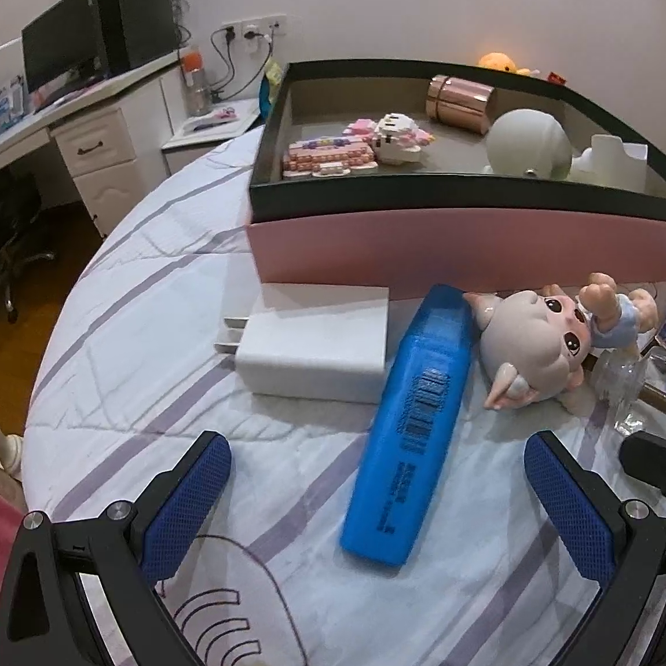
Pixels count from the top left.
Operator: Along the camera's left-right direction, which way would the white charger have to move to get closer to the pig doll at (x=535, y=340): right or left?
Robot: right
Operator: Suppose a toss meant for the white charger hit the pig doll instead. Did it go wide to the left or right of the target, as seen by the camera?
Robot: right
